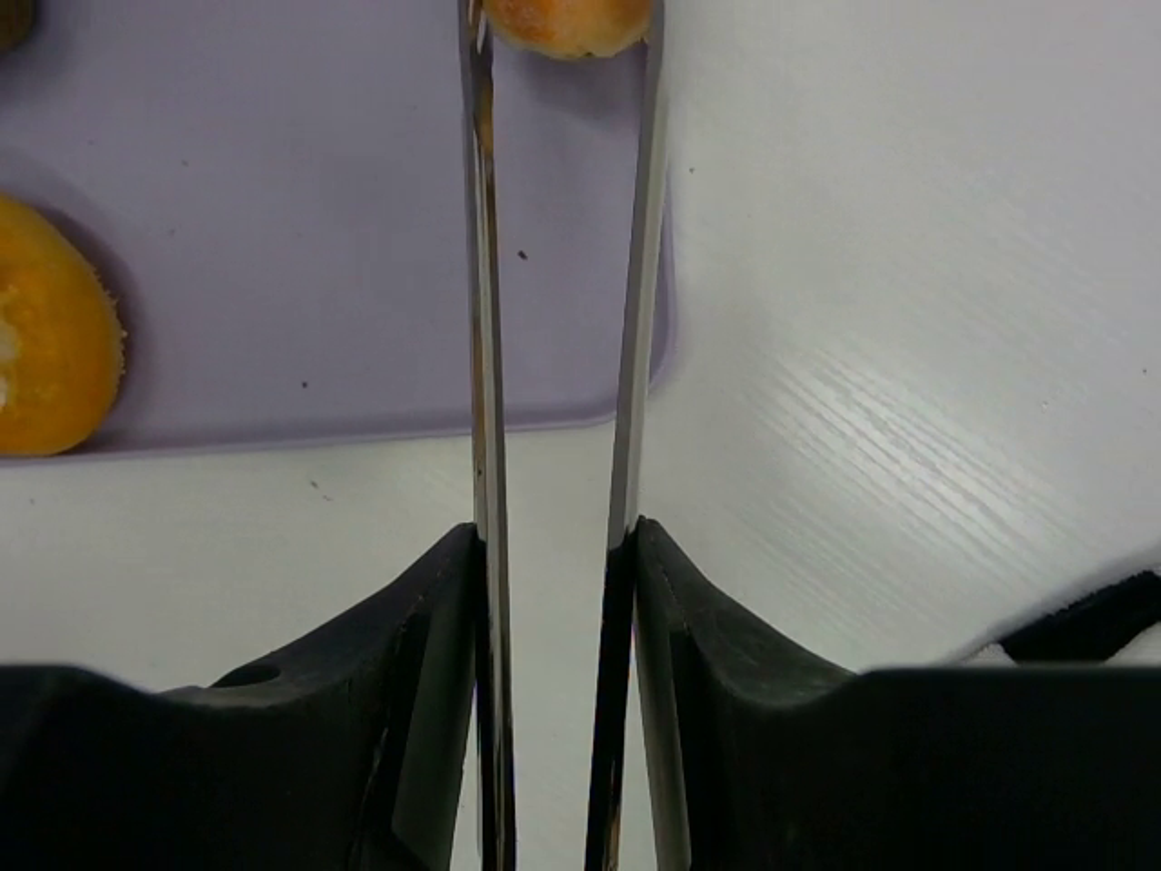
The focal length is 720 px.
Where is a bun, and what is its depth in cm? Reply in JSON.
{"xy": [557, 28], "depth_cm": 18.6}
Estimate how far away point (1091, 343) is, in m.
0.237
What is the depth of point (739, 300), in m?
0.245
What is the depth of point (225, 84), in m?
0.244
